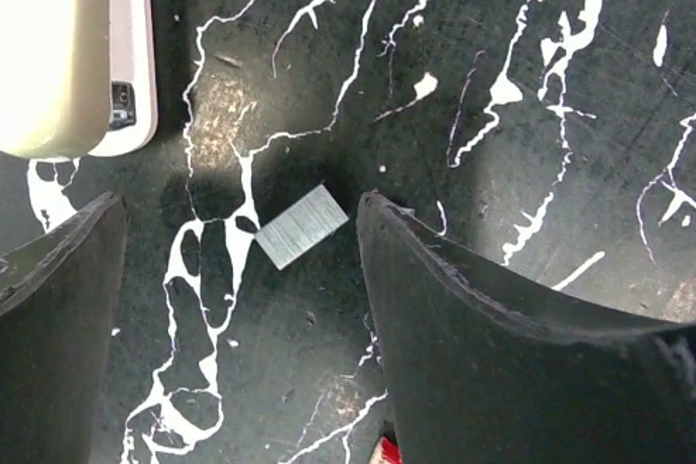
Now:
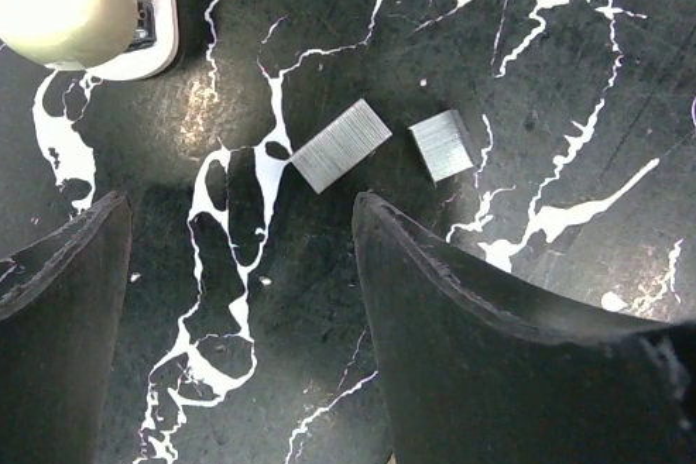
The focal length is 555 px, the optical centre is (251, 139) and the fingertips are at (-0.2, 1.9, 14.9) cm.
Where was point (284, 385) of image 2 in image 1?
[248, 440]
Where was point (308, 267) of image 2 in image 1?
[272, 333]
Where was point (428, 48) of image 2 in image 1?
[388, 137]
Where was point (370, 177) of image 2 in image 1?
[331, 253]
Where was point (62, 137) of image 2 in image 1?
[53, 200]
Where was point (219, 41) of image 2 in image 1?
[195, 121]
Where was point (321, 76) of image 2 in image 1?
[287, 158]
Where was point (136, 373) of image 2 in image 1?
[114, 418]
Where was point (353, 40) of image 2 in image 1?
[318, 125]
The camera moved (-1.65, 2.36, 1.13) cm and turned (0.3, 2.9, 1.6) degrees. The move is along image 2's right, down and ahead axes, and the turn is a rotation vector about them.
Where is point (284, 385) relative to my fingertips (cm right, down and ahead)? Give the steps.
Same point in image 1: (248, 440)
Lens distortion: small
Corrected for the turn = (248, 440) rotated by (-0.3, -2.9, -1.6) degrees = (228, 444)
Disparity in y = 444 − 385 = 59 px
Pixels from centre = 444 − 139 = 305 px
Depth = (focal length × move down − pixels from centre × move ahead) ÷ disparity = (555 × 2.36 − 305 × 1.13) ÷ 59 = (1309.8 − 344.65) ÷ 59 = 965.15 ÷ 59 = 16.4 cm
Right of the camera = (x − centre x) × depth ÷ focal length = (284 − 251) × 16.4 ÷ 555 = 1.0 cm
Down from the camera = (y − centre y) × depth ÷ focal length = (385 − 139) × 16.4 ÷ 555 = 7.3 cm
From the fingertips = (right, down, depth) − fingertips = (1.0, 7.3, 16.4) − (-0.2, 1.9, 14.9) = (1.2, 5.4, 1.5) cm
If I closed now, would that point be between the fingertips? no
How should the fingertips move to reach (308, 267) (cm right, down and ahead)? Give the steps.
Same point in image 1: (272, 333)
Lens distortion: small
Corrected for the turn = (272, 333) rotated by (-0.3, -2.9, -1.6) degrees = (249, 336)
Disparity in y = 336 − 267 = 69 px
Pixels from centre = 336 − 139 = 197 px
Depth = (focal length × move down − pixels from centre × move ahead) ÷ disparity = (555 × 2.36 − 197 × 1.13) ÷ 69 = (1309.8 − 222.61) ÷ 69 = 1087.19 ÷ 69 = 15.8 cm
Right of the camera = (x − centre x) × depth ÷ focal length = (308 − 251) × 15.8 ÷ 555 = 1.6 cm
Down from the camera = (y − centre y) × depth ÷ focal length = (267 − 139) × 15.8 ÷ 555 = 3.6 cm
From the fingertips = (right, down, depth) − fingertips = (1.6, 3.6, 15.8) − (-0.2, 1.9, 14.9) = (1.8, 1.7, 0.9) cm
If I closed now, would that point be between the fingertips? maybe
